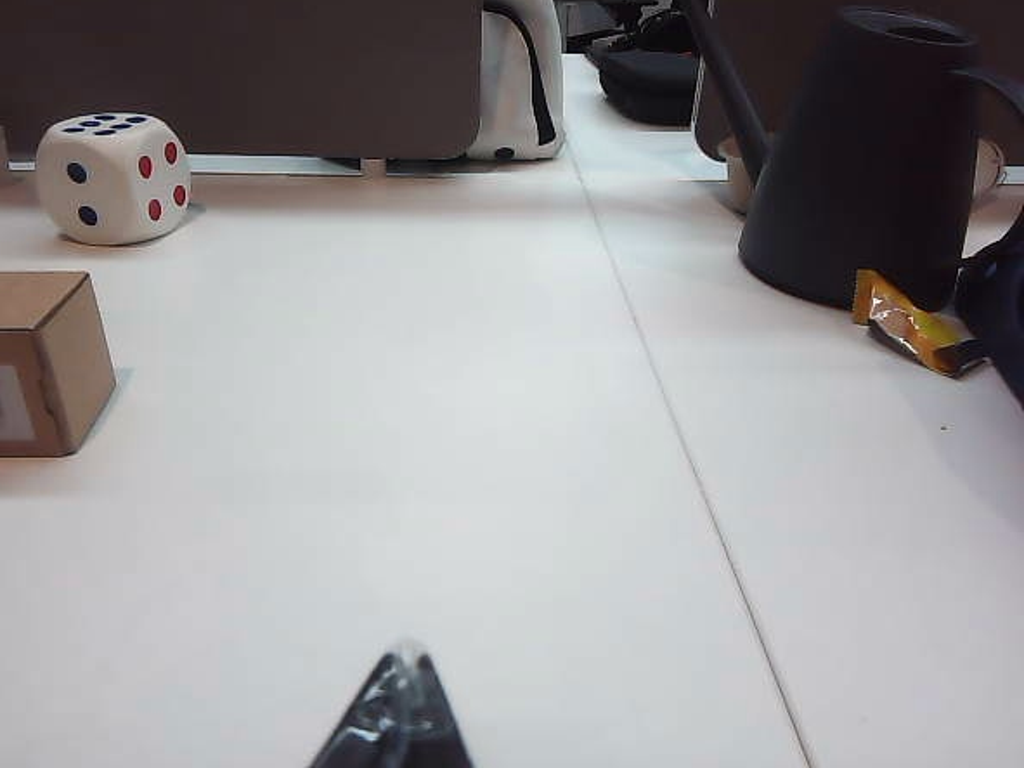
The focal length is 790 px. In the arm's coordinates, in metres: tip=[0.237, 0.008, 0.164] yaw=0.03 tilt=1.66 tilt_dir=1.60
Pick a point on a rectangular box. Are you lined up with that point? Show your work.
Rectangular box: at (12, 361)
Spot straight below the gripper: below the picture
Offset right in the picture ~ -0.198 m
Offset up in the picture ~ 0.234 m
Picture right, in the arm's axes = (cos(yaw), sin(yaw)) = (cos(0.03), sin(0.03)) = (1.000, 0.030)
Picture up, in the arm's axes = (-sin(yaw), cos(yaw)) = (-0.030, 1.000)
Move = offset right * picture right + offset up * picture up = -0.198 * (1.000, 0.030) + 0.234 * (-0.030, 1.000) = (-0.205, 0.228) m
New position = tip + move = (0.237, 0.008) + (-0.205, 0.228) = (0.032, 0.236) m
Distance to move = sqrt((-0.205)**2 + 0.228**2) = 0.307 m
Lined up (within 0.02 m)? 0.307 >= 0.02, so no
